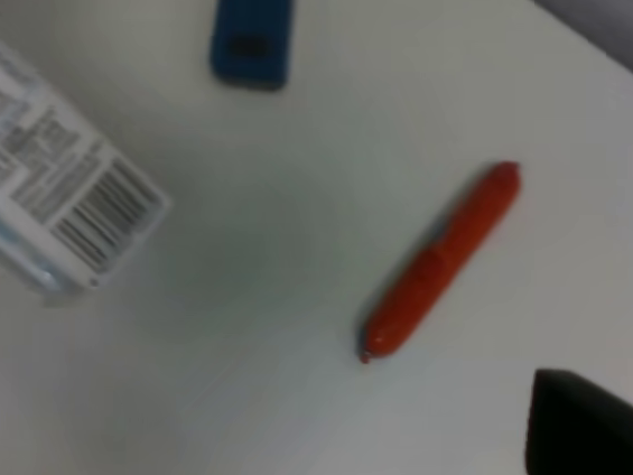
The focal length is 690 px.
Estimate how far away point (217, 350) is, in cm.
41.7
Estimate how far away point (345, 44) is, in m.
0.495
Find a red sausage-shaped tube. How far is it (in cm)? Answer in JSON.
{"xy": [429, 275], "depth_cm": 41.2}
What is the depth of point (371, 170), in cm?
46.6
